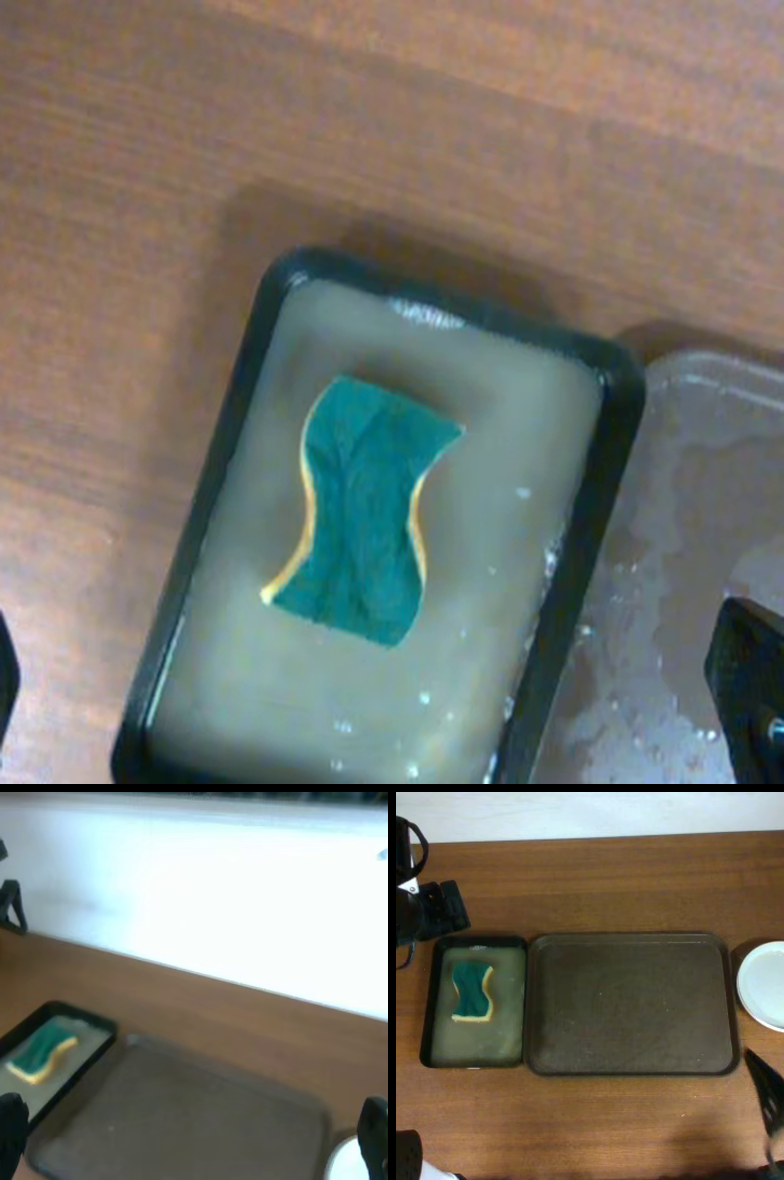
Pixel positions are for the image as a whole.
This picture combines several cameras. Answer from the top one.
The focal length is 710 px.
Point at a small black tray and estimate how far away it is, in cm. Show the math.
Pixel: (214, 471)
Edge pixels: (192, 507), (576, 628)
Size in pixels = √((576 - 192)² + (628 - 507)²) = 403 px
True size ≈ 20.1 cm
Distance = focal length · true size / size in pixels = 710 · 20.1 / 403 = 35.4 cm
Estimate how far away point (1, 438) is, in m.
0.360
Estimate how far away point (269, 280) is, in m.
0.358
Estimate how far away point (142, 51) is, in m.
0.375
